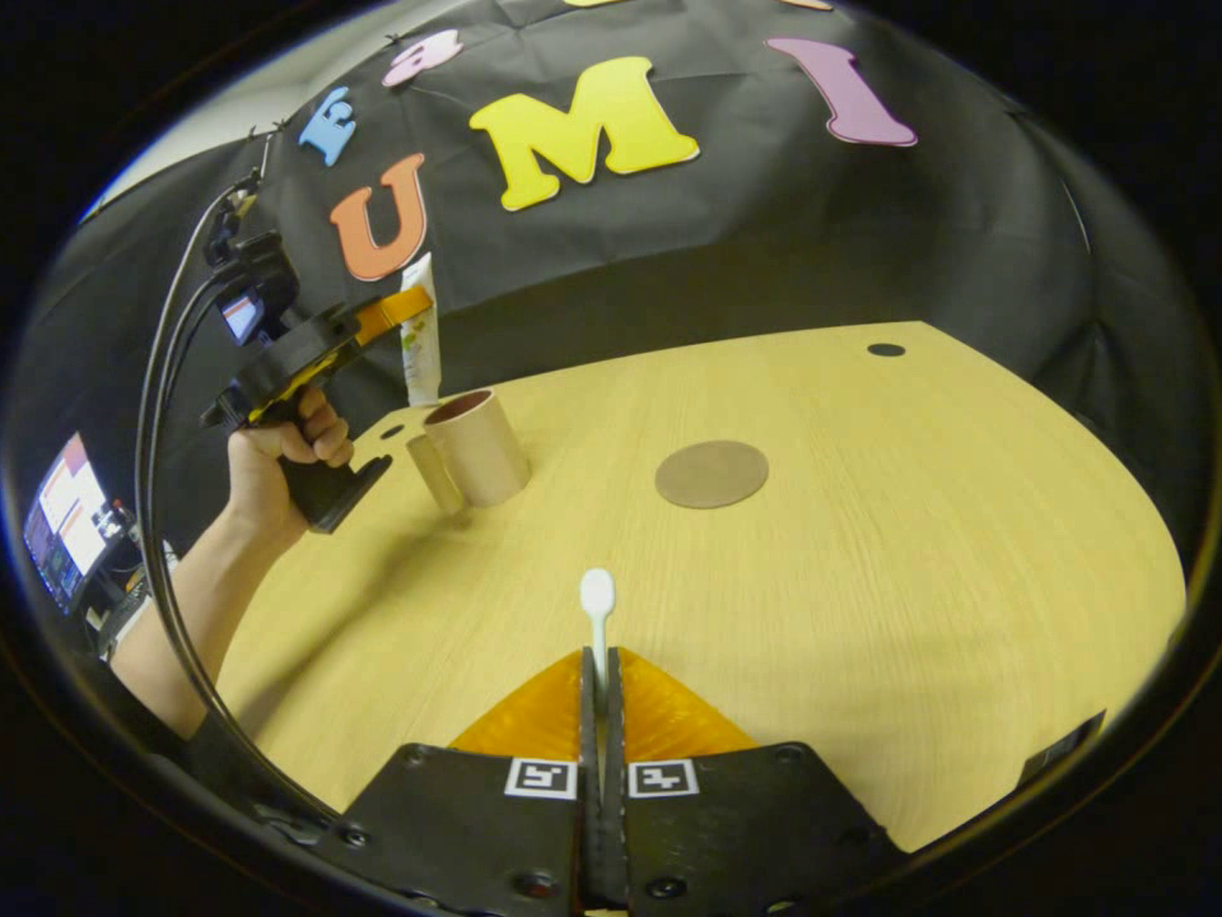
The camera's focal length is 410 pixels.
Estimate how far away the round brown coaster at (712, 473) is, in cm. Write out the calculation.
Real size ≈ 9.8 cm
Edge pixels: (654, 474), (768, 474)
Size in the image = 768 - 654 = 114 px
Depth = focal length * real size / size in the image = 410 * 9.8 / 114 = 35.2 cm
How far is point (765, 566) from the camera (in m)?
0.239
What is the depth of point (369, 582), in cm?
32.6
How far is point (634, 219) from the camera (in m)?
0.549
